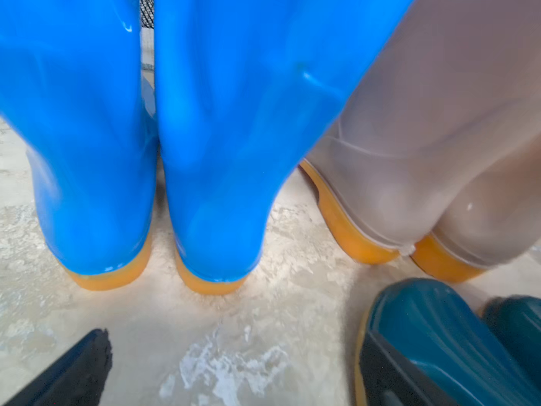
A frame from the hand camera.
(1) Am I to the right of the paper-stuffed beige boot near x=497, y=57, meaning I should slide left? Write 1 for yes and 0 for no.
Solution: 0
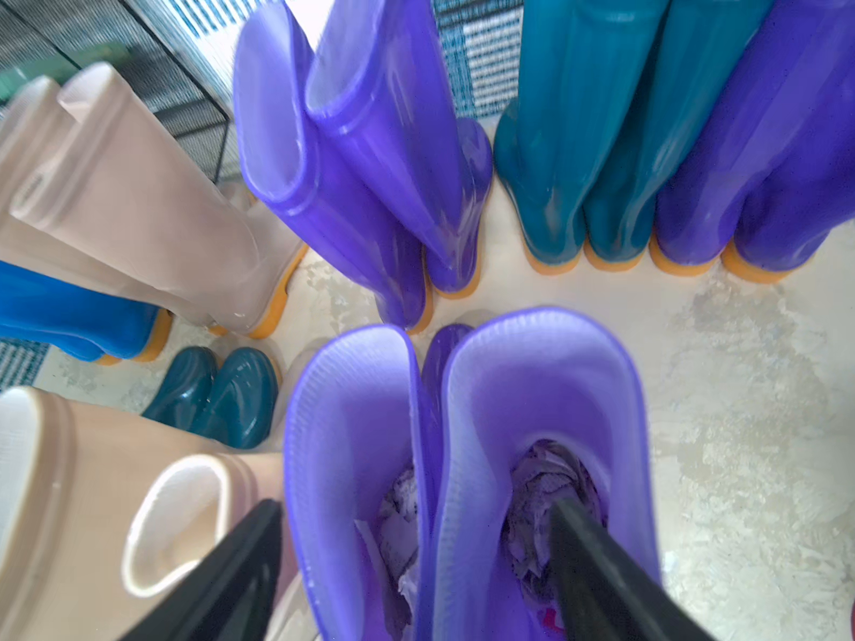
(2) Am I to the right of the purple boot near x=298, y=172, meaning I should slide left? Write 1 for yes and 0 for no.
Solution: 1
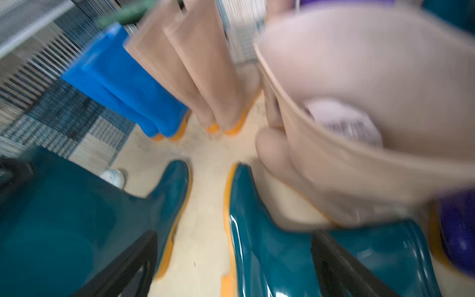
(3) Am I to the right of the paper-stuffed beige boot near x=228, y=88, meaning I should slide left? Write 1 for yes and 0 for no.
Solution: 1
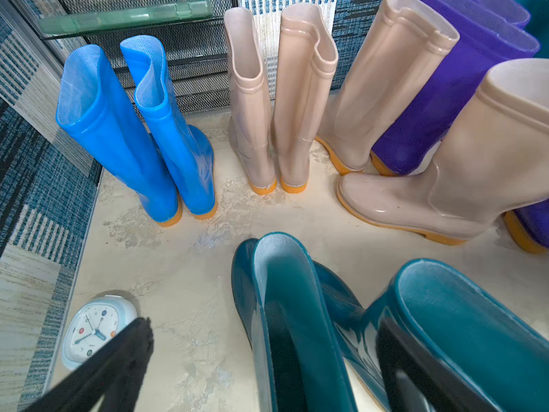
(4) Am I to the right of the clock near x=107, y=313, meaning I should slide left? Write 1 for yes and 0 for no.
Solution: 1
